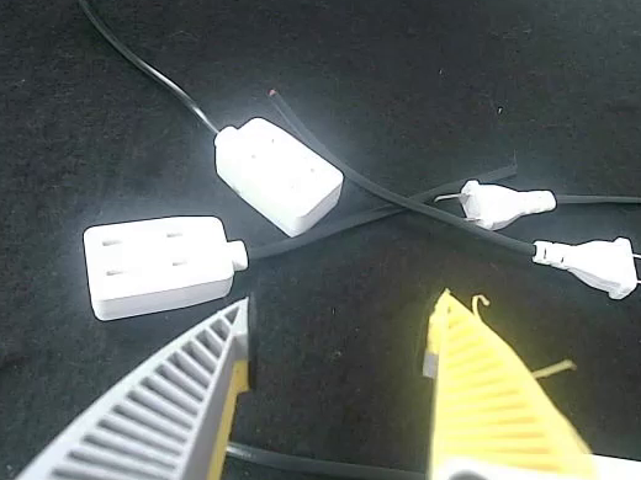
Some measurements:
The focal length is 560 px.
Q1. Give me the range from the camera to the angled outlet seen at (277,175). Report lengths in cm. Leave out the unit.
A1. 21.9

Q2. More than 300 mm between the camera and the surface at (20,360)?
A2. no

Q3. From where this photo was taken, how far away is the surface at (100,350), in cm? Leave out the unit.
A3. 19.2

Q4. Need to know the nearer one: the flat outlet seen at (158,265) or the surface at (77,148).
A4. flat outlet seen at (158,265)

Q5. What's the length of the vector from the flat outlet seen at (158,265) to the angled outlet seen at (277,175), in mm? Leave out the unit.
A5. 59

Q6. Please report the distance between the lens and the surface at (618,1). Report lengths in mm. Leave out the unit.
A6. 341

